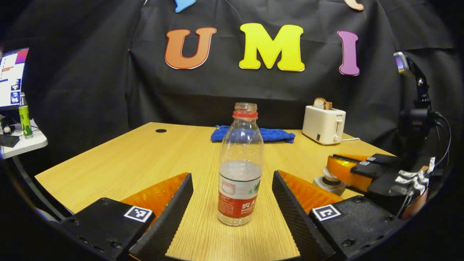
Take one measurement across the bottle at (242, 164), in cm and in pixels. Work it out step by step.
True size: about 4.8 cm
Edge pixels: (218, 163), (262, 165)
Size in pixels = sqrt((262 - 218)^2 + (165 - 163)^2) = 44 px
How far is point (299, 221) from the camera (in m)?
0.068
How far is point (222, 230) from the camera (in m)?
0.162
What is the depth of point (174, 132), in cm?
60.3
